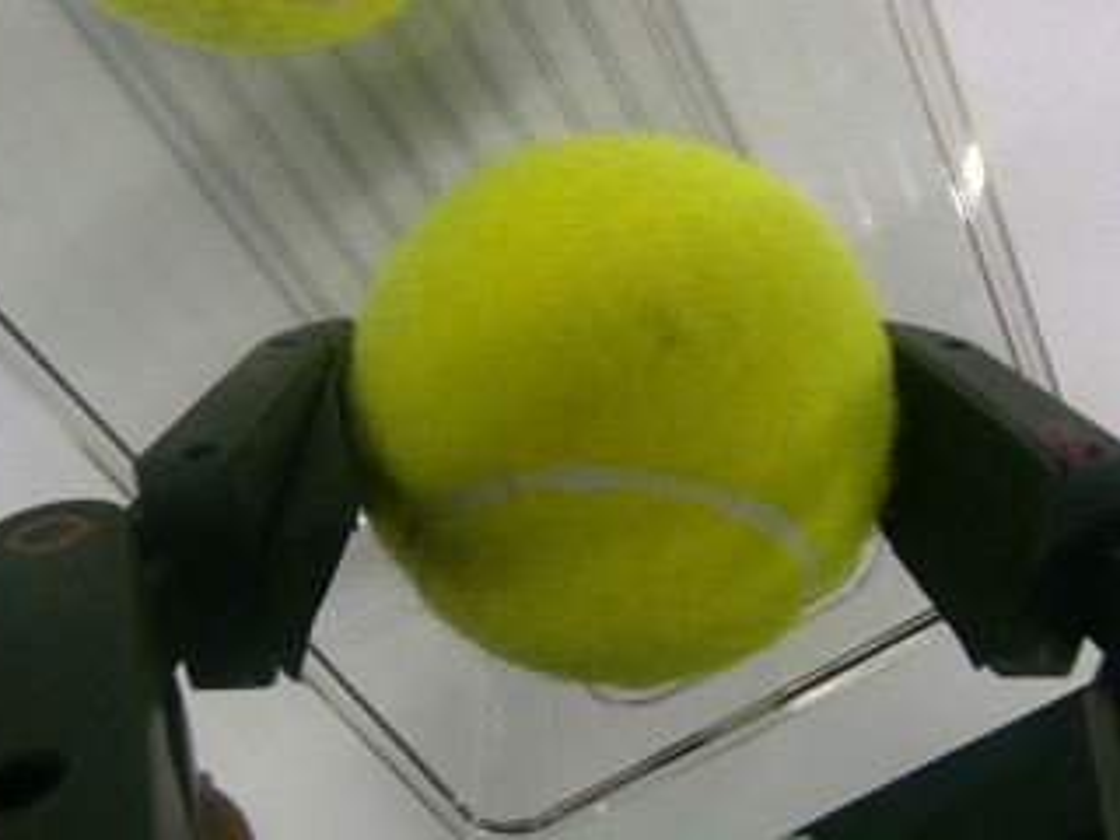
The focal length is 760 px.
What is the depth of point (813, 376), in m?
0.09
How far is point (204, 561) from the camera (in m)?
0.07
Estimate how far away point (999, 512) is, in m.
0.08
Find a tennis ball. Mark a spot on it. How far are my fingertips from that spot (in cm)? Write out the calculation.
Where the fingertips would meet: pixel (611, 387), depth ≈ 10.8 cm
Tennis ball: pixel (621, 376), depth ≈ 8.4 cm
Ahead = object depth − fingertip depth = 8.4 − 10.8 = -2.4 cm
Right of the fingertips ≈ 0.0 cm
Down from the fingertips ≈ 0.0 cm
Total distance = √(ahead² + right² + down²) = √((-2.4)² + 0.0² + 0.0²) = 2.4 cm
